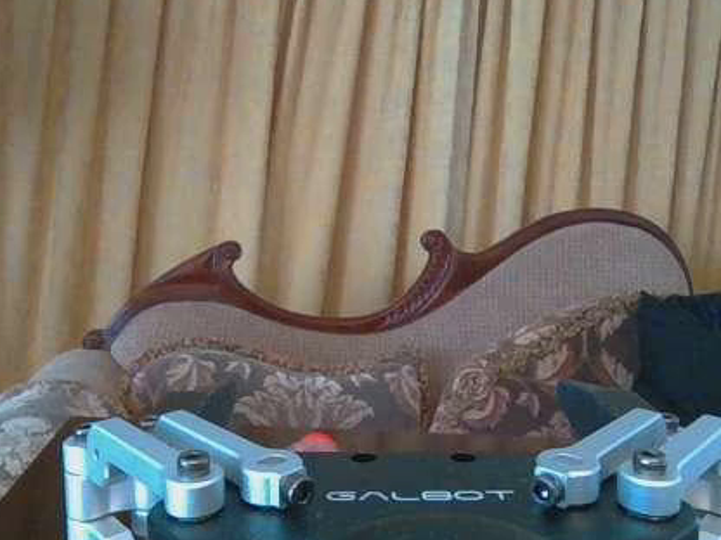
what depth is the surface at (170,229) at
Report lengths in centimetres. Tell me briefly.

The camera sees the surface at (170,229) at a depth of 230 centimetres.

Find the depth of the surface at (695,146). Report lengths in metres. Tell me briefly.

The depth of the surface at (695,146) is 2.57 metres.

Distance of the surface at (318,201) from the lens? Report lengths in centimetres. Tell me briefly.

Seen from the camera, the surface at (318,201) lies at a depth of 235 centimetres.

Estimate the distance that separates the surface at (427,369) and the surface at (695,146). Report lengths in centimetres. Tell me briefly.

The Euclidean distance from the surface at (427,369) to the surface at (695,146) measures 156 centimetres.

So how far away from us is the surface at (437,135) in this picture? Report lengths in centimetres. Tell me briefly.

Measured from the camera, the surface at (437,135) is 235 centimetres away.

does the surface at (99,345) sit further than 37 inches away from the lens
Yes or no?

yes

